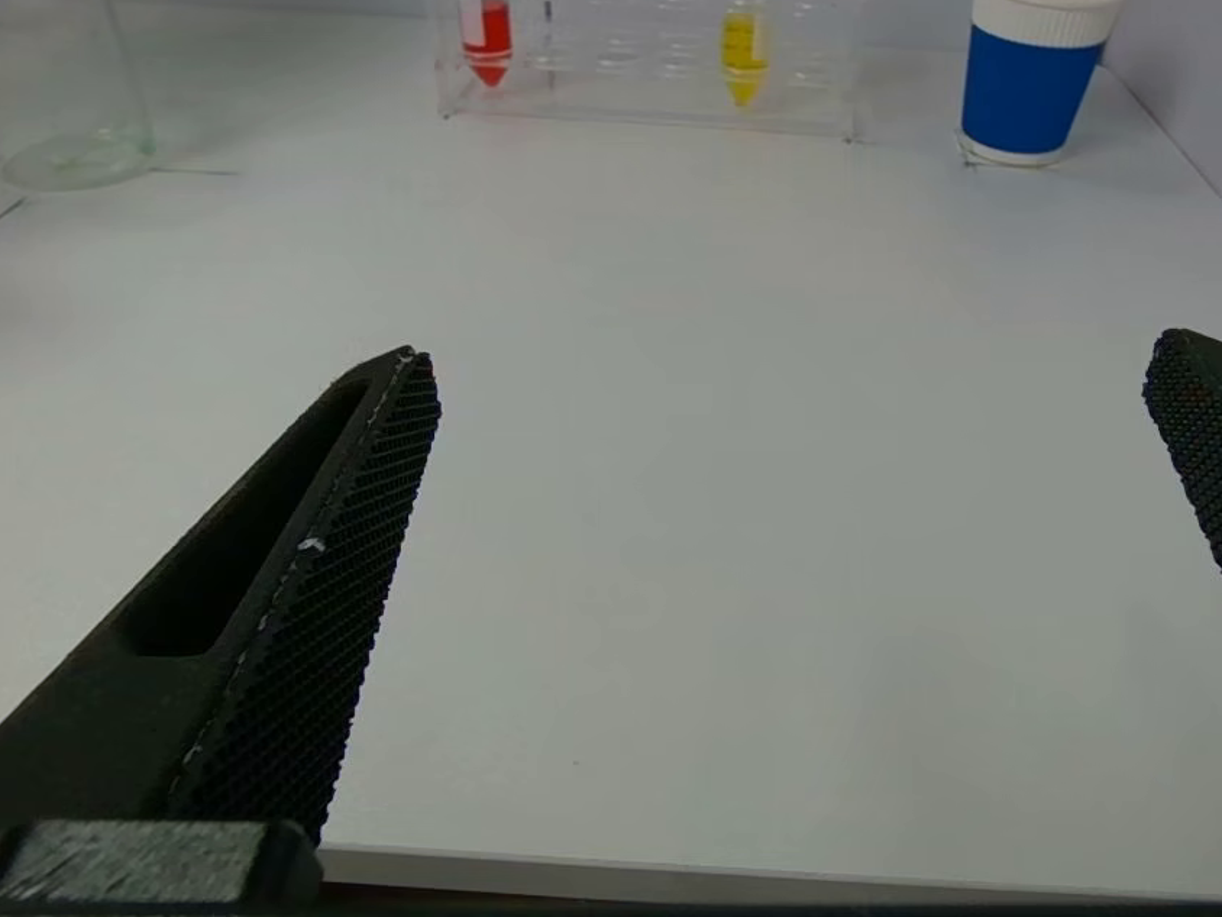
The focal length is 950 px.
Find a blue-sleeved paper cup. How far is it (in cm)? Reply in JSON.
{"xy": [1043, 9], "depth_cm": 45.7}
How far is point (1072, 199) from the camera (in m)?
0.485
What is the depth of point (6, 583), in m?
0.259
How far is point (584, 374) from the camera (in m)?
0.346
